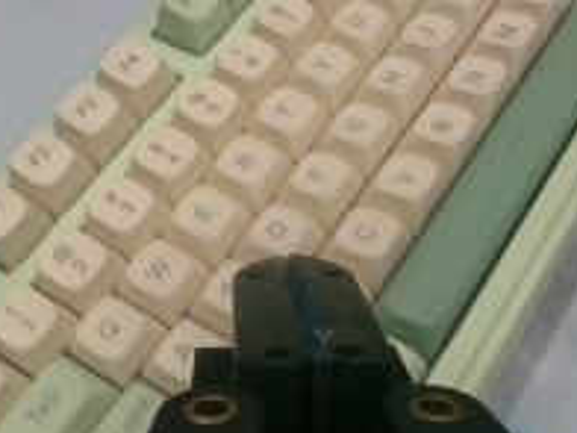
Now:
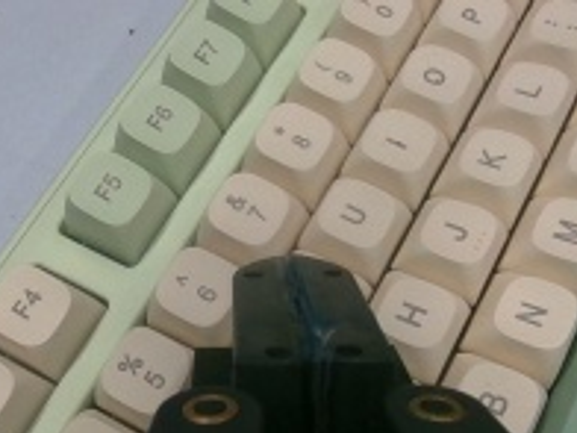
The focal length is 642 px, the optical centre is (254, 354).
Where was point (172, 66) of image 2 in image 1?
out of view
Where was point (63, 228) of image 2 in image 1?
[153, 34]
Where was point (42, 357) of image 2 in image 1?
[137, 97]
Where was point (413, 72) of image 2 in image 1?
out of view
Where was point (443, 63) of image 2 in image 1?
out of view
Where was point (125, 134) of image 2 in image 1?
out of view
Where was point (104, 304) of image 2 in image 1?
[179, 80]
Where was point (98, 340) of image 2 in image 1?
[175, 95]
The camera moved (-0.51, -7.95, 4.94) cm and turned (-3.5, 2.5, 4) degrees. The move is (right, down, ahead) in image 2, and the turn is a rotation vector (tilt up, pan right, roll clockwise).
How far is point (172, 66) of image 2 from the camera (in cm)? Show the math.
Match in image 1: out of view, so can't triangulate
Estimated depth ~ 13.5 cm
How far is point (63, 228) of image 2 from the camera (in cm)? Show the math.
Match in image 1: (153, 34)
Lens distortion: small
Corrected for the turn = (153, 34) rotated by (3.5, -2.5, -4) degrees = (96, -10)
Disparity in y = -10 - 228 = -238 px
Pixels from centre = -10 - 354 = -364 px
Depth = (focal length * move down - pixels from centre * move ahead) / disparity = (642 * (-7.95) - (-364) * 4.94) / (-238) = (-5103.9 - (-1798.16)) / (-238) = -3305.74 / (-238) = 13.9 cm
